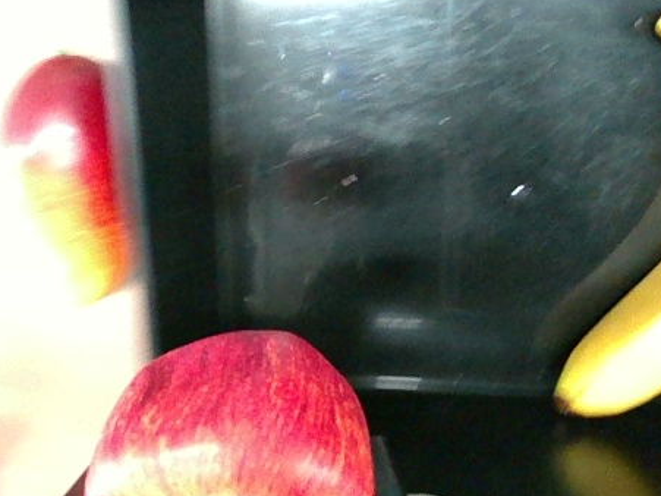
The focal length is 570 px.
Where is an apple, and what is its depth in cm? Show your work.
Location: (229, 483)
Edge pixels: (91, 462), (371, 462)
Apparent size = 371 - 91 = 280 px
Real size ≈ 6.0 cm
Distance from the camera = focal length · real size / apparent size = 570 · 6.0 / 280 = 12.2 cm
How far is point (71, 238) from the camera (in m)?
0.250
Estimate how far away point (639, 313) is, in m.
0.265
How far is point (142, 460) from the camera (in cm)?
11.4
